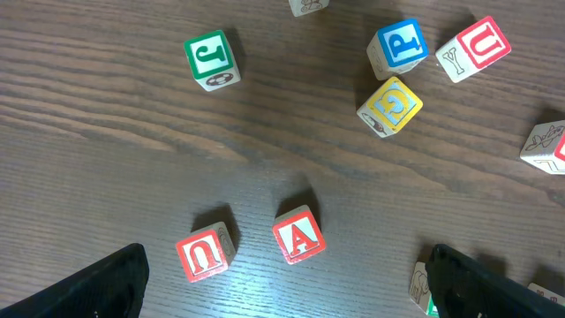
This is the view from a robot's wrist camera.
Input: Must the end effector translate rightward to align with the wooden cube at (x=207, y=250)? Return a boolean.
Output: False
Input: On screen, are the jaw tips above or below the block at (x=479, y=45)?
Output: Below.
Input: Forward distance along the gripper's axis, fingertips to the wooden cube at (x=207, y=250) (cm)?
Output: Around 8.0 cm.
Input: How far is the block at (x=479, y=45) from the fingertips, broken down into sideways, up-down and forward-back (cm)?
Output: 13.8 cm to the right, 5.6 cm up and 14.5 cm forward.
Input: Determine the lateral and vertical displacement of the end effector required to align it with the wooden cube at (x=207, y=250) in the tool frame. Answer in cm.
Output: 5.3 cm to the left and 7.2 cm down.
